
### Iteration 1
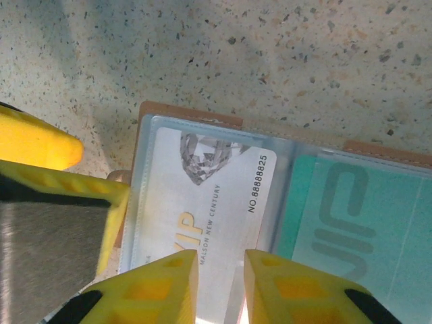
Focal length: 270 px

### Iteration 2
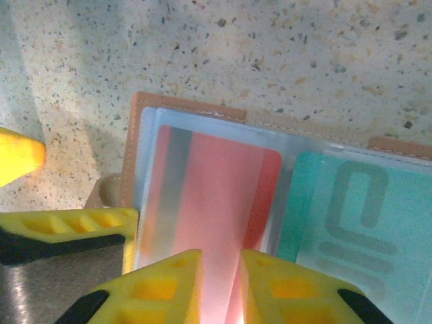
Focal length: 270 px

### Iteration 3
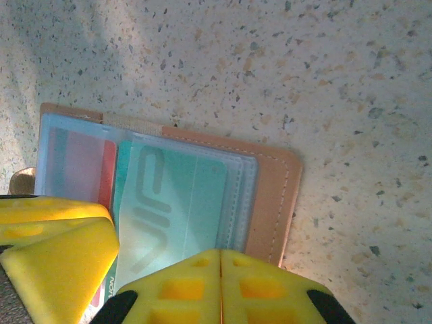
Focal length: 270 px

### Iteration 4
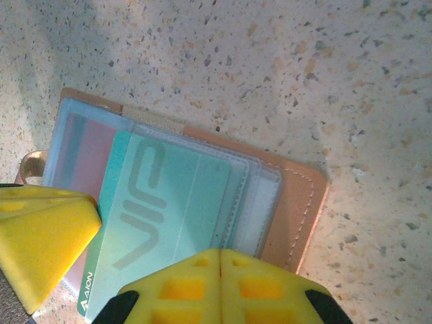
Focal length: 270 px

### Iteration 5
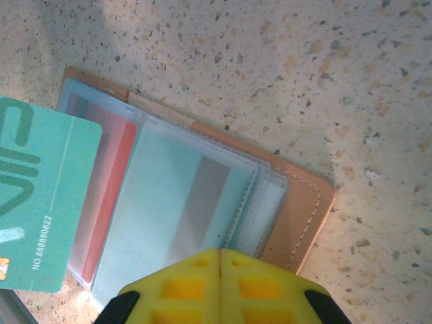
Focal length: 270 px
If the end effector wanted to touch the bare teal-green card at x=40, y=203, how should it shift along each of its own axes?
Left by 3.2 inches, then up by 0.2 inches, then forward by 1.1 inches.
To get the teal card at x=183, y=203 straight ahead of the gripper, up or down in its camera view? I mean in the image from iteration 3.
Up.
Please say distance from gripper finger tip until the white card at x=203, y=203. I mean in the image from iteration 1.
1.1 inches.
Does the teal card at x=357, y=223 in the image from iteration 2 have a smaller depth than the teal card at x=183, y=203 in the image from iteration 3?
Yes.
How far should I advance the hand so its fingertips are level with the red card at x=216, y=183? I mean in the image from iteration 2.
0.8 inches.
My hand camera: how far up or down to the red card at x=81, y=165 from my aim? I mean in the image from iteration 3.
Up by 0.4 inches.
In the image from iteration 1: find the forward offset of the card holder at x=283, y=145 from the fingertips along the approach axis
1.1 inches.
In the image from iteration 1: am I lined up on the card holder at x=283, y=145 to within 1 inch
No.
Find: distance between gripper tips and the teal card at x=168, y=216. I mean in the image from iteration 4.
1.1 inches.
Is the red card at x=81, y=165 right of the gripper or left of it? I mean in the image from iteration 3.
Left.
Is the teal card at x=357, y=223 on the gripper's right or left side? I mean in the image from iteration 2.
Right.
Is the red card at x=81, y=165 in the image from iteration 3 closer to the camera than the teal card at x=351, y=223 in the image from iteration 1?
No.
